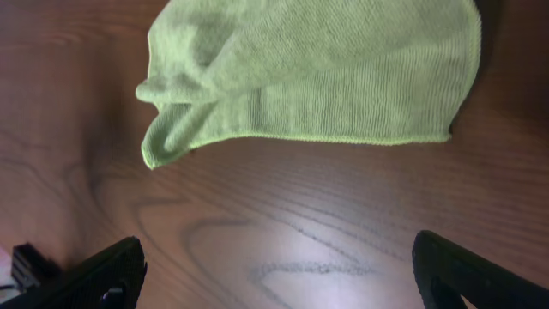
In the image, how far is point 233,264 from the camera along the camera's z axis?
10.11 inches

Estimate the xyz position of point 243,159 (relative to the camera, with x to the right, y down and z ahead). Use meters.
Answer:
(-0.026, 0.005, 0.253)

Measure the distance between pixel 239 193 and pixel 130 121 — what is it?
0.634 feet

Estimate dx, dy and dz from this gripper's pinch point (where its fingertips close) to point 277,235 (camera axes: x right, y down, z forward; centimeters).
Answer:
(0.5, 3.4, 13.7)

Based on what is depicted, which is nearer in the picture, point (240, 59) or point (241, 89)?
point (240, 59)

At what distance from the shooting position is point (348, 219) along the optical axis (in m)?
0.20

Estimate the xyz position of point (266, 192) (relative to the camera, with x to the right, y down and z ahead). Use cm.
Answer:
(-0.5, 3.4, 23.9)

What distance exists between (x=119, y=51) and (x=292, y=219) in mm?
323

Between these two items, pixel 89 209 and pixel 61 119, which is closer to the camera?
pixel 89 209

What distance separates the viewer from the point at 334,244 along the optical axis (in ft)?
0.68

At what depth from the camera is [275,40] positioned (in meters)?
0.19

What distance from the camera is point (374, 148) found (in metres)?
0.19

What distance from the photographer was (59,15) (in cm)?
46.9

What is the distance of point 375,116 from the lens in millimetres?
191

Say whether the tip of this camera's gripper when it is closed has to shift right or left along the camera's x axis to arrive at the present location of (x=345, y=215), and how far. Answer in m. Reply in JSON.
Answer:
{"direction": "right", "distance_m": 0.053}

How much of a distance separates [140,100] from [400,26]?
0.29m

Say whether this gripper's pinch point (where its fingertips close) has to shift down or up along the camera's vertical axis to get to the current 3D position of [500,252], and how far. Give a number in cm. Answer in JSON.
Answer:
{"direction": "down", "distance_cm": 2.1}

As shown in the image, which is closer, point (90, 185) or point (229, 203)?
point (229, 203)

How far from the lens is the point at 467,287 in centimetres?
7.0

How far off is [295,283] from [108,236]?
0.29 m

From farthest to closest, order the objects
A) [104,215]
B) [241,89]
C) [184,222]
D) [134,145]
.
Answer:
[104,215] → [134,145] → [184,222] → [241,89]

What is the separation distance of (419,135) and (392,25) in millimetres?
70

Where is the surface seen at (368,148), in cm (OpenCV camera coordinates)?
(6.7, -0.3, 19.4)

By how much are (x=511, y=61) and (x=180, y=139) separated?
10.15 inches

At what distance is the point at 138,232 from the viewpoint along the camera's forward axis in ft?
1.11

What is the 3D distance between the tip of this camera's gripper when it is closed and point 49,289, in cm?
6.0

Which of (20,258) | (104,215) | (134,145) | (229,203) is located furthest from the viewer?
(20,258)
